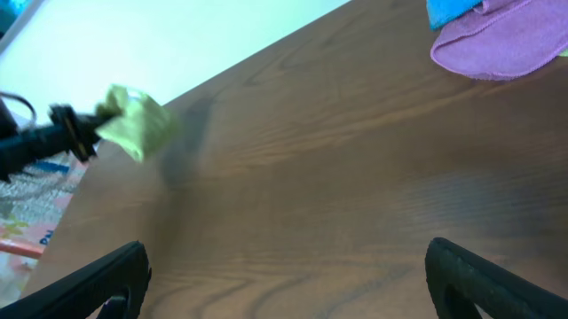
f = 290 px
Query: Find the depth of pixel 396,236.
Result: Approx. 303 millimeters.
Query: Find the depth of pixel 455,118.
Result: Approx. 331 millimeters.
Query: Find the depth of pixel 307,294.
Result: Approx. 324 millimeters.
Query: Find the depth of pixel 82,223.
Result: Approx. 773 millimeters.
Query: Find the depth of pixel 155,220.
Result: Approx. 577 millimeters.
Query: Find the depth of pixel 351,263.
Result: Approx. 314 millimeters.
